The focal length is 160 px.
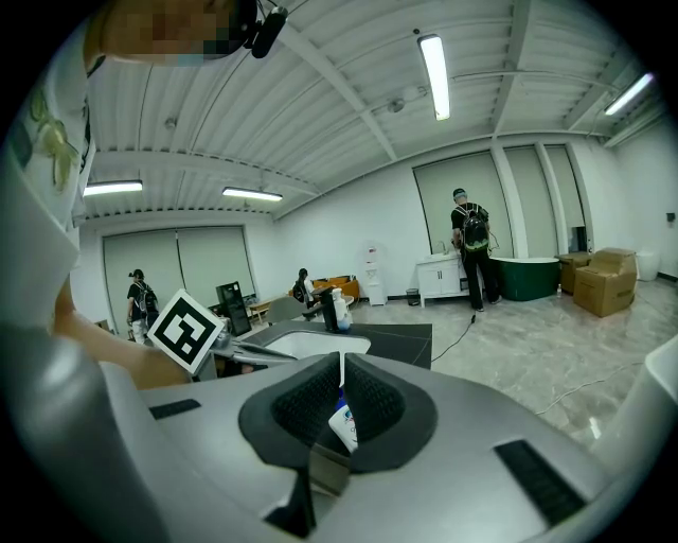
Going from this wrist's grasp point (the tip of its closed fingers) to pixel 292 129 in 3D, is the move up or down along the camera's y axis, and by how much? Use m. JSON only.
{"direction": "up", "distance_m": 2.117}

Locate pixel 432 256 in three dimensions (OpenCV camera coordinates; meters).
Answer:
(1.670, -0.310, 2.700)

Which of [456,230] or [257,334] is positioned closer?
[257,334]

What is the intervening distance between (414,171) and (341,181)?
5.360 feet

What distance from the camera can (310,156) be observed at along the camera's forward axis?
8.293 feet

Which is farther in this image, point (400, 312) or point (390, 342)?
point (400, 312)

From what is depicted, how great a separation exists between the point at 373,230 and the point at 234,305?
3375 mm

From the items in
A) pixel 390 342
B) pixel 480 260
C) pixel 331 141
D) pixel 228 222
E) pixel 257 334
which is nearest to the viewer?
pixel 390 342

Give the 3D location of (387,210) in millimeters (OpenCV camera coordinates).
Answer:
(958, -1318, 3181)

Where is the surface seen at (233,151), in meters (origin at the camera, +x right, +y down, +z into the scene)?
(-1.663, -1.875, 1.827)

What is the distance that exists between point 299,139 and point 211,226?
328.6cm

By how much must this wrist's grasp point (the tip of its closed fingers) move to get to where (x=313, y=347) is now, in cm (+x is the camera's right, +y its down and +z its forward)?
(-12.3, 28.5, 57.6)

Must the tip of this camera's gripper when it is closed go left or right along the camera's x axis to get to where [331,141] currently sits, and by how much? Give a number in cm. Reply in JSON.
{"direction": "left", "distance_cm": 17.1}

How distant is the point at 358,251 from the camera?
3.634m

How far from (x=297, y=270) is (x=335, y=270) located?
1360 mm

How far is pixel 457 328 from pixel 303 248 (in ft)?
13.112

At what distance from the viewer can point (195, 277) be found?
3170mm

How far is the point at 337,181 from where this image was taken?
346.5 cm

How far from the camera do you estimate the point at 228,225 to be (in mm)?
3844

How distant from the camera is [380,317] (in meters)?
2.696

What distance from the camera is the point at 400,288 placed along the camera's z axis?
10.725 ft

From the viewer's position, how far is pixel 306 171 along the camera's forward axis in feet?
9.836

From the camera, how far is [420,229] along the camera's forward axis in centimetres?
293.4

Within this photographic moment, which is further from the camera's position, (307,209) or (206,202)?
(307,209)

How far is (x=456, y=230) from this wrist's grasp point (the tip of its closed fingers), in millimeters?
2510

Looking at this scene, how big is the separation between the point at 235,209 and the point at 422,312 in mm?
5072

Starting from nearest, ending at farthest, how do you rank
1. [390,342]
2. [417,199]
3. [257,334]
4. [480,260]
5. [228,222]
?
[390,342] < [257,334] < [480,260] < [417,199] < [228,222]
